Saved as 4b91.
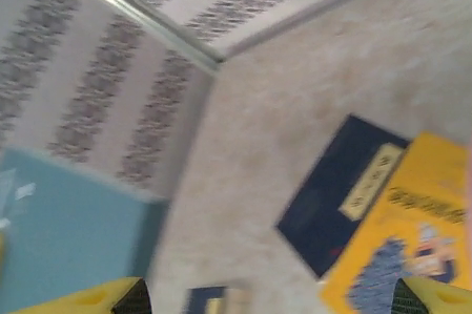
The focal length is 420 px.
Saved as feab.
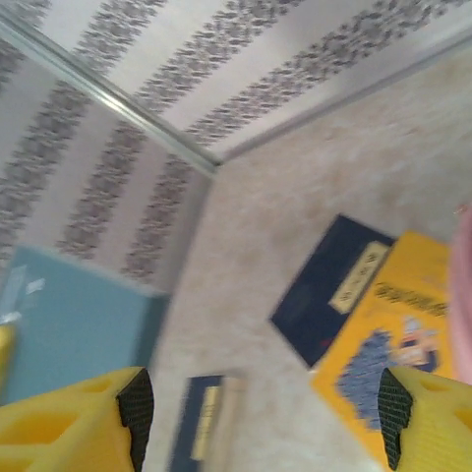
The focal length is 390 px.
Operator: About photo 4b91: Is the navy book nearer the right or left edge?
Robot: right
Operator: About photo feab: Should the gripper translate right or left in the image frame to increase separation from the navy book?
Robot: left
